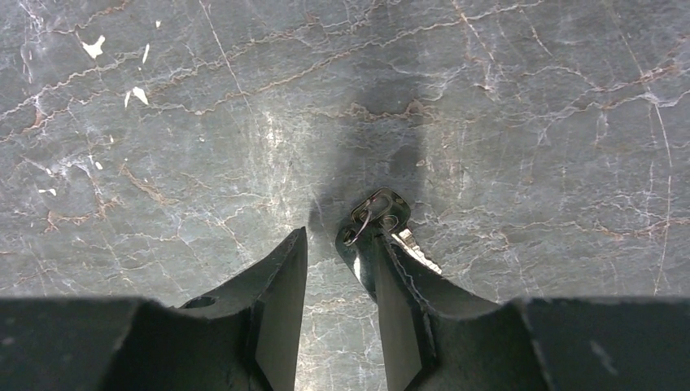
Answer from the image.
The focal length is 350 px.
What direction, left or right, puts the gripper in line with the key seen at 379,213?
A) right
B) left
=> A
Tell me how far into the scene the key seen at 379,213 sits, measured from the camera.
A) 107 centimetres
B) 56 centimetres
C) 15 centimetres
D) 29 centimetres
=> C
